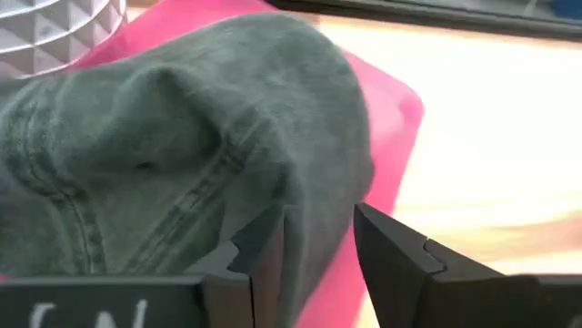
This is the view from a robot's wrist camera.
As the crow flies, point x=470, y=63 to the grey-green fabric hat @ x=182, y=137 is 35.6 centimetres.
Comparing point x=418, y=193 and the grey-green fabric hat @ x=182, y=137, the smaller distance from the camera belongs to the grey-green fabric hat @ x=182, y=137.
Point x=102, y=96 is at a depth of 13.6 centimetres.
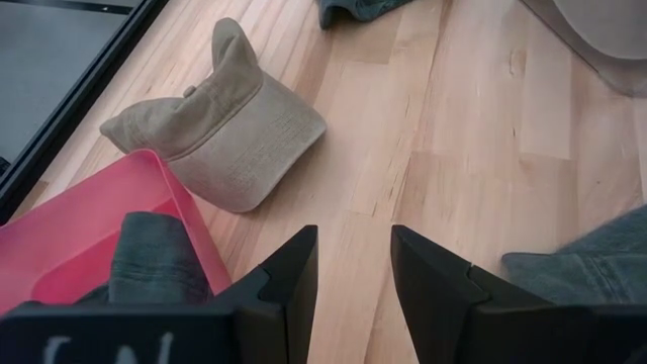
As the crow flies, the red bin @ x=75, y=228 to point x=511, y=32 is 48.8 centimetres.
Comparing point x=156, y=108 and point x=499, y=292, the smaller distance from the camera belongs to point x=499, y=292.
The red bin @ x=75, y=228 is at a depth of 29.6 centimetres.
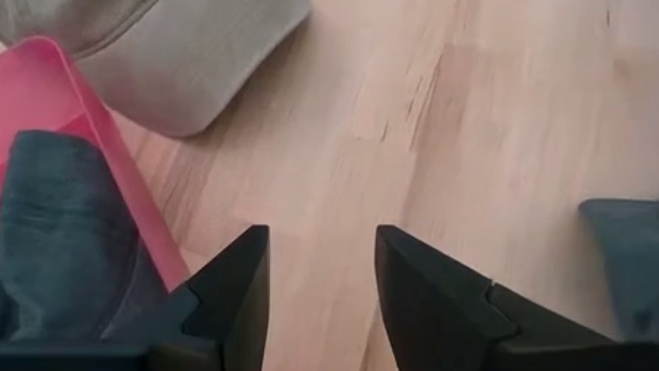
As the crow flies, point x=540, y=264 to point x=333, y=308 is 10.9 centimetres.
Comparing point x=363, y=16 and point x=59, y=239, the smaller distance from the camera belongs to point x=59, y=239.
Point x=333, y=308 is at a depth of 25.6 centimetres.
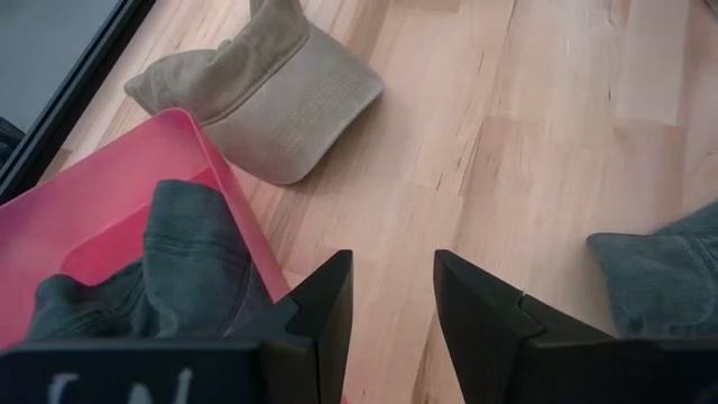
As the crow flies, point x=123, y=24 to the tan hat @ x=275, y=95 is 25.9 centimetres.
Comparing point x=503, y=272 and point x=282, y=201, the smaller distance from the camera belongs to point x=503, y=272.
The tan hat @ x=275, y=95 is at a depth of 27.8 centimetres.
